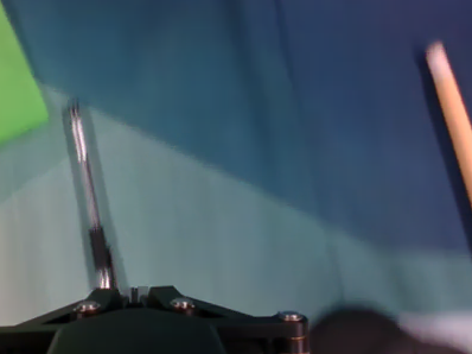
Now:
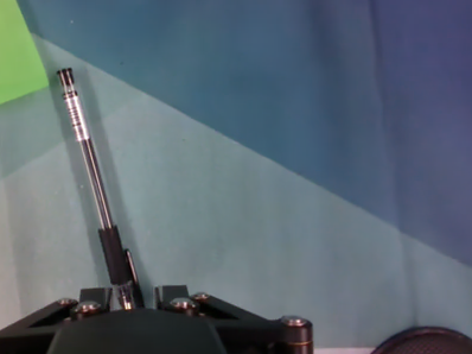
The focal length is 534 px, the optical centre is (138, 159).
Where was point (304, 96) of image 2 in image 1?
[241, 124]
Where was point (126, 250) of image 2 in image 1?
[108, 246]
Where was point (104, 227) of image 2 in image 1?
[93, 229]
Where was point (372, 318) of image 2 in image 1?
[309, 297]
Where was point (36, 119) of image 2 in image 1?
[40, 148]
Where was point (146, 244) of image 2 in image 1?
[126, 241]
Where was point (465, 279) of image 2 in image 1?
[381, 263]
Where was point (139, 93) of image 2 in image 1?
[117, 125]
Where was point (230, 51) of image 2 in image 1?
[184, 92]
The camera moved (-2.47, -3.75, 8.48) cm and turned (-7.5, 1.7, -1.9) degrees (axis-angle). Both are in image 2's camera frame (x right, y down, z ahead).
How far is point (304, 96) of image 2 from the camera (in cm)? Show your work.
In image 1: (241, 124)
Lens distortion: small
Corrected for the turn = (241, 124) rotated by (7.5, -1.7, 1.9) degrees = (229, 56)
Parallax in x = 229 - 304 = -75 px
Pixels from centre = 229 - 138 = 91 px
Depth = (focal length · move right - pixels from centre · move ahead) / parallax = (534 · (-2.47) - 91 · 8.48) / (-75) = (-1318.98 - 771.68) / (-75) = -2090.66 / (-75) = 27.9 cm
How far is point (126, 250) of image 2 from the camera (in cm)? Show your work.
In image 1: (108, 246)
Lens distortion: small
Corrected for the turn = (108, 246) rotated by (7.5, -1.7, 1.9) degrees = (91, 174)
Parallax in y = 174 - 250 = -76 px
Pixels from centre = 174 - 159 = 15 px
Depth = (focal length · move down - pixels from centre · move ahead) / parallax = (534 · (-3.75) - 15 · 8.48) / (-76) = (-2002.5 - 127.2) / (-76) = -2129.7 / (-76) = 28.0 cm
